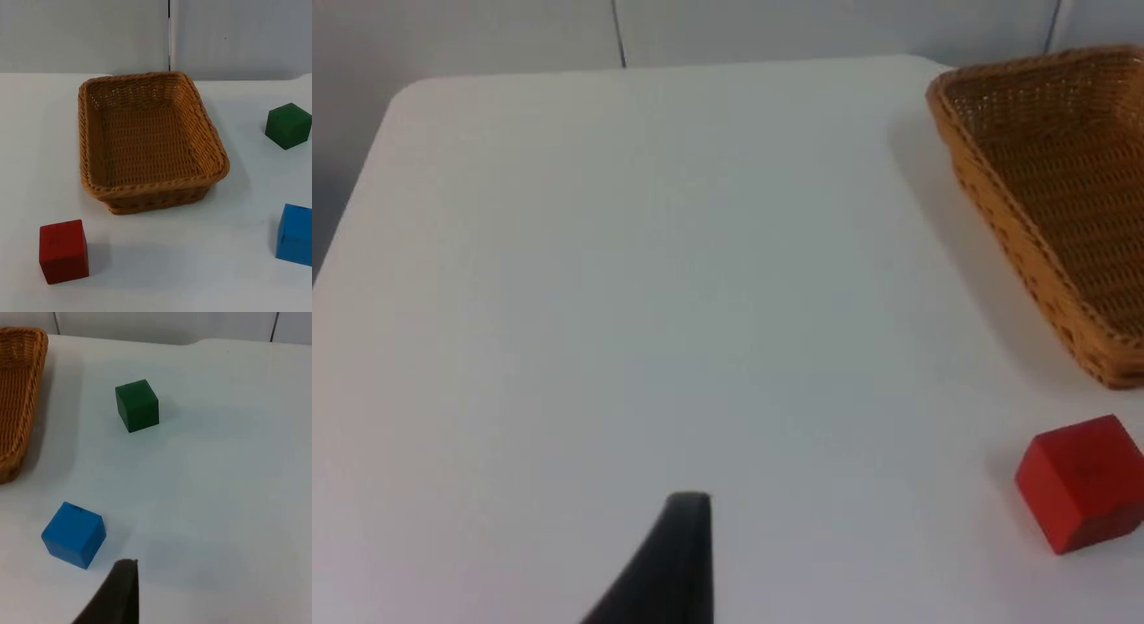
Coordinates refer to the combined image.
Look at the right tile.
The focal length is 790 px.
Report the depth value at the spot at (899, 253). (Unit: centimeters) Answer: 58.5 centimeters.
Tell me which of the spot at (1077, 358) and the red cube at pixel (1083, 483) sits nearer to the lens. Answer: The red cube at pixel (1083, 483).
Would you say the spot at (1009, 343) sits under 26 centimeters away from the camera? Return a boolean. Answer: False
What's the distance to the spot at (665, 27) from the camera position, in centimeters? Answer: 71.8 centimeters.
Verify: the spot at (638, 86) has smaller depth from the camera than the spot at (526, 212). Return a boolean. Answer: False
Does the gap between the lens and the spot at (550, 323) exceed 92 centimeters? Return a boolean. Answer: False
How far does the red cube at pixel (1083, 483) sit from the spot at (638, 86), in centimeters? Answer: 51.6 centimeters.
